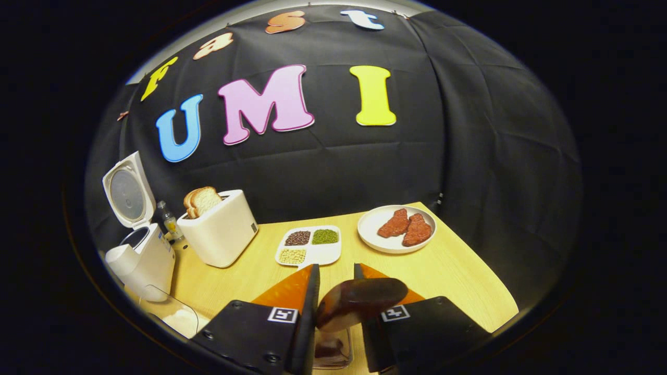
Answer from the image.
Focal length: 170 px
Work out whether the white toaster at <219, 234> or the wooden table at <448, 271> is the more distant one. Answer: The white toaster is the more distant one.
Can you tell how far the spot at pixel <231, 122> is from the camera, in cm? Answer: 47.9 cm, roughly.
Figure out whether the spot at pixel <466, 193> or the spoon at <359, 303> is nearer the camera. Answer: Should be the spoon at <359, 303>.
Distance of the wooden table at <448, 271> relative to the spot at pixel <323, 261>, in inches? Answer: Somewhere around 10.0 in.
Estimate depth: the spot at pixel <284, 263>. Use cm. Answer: Maybe 32.1 cm.
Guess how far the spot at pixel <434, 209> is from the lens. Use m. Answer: I'd say 0.712 m.
